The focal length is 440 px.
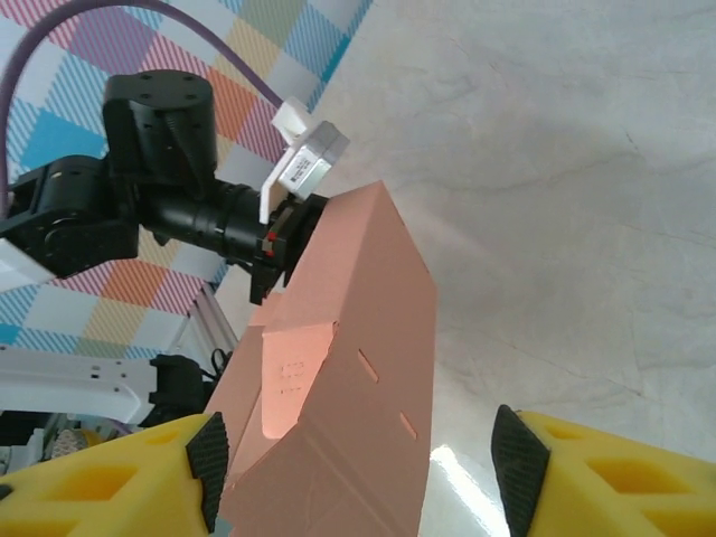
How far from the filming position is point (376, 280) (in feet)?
0.771

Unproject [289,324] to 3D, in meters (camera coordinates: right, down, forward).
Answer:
(-0.028, 0.024, 0.194)

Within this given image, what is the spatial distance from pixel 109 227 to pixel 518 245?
334mm

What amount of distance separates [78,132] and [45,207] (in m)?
0.434

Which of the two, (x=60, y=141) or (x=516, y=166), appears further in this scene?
(x=60, y=141)

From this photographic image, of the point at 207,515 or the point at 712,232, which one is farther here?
the point at 712,232

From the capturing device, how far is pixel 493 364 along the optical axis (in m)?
0.379

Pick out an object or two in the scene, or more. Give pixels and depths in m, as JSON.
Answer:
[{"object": "slotted box panel", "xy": [369, 370], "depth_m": 0.200}]

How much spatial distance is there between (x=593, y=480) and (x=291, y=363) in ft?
0.433

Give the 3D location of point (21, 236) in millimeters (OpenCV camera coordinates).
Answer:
(-226, -23, 298)

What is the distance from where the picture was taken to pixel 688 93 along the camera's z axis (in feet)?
1.088

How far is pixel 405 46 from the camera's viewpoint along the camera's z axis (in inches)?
24.14

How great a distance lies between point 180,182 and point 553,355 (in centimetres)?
31.0

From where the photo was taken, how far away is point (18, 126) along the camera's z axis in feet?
1.994

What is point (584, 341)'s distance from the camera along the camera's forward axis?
1.088ft

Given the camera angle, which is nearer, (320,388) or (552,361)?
(320,388)

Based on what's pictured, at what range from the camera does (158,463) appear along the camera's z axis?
6.8cm

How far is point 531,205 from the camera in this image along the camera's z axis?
39.8 cm
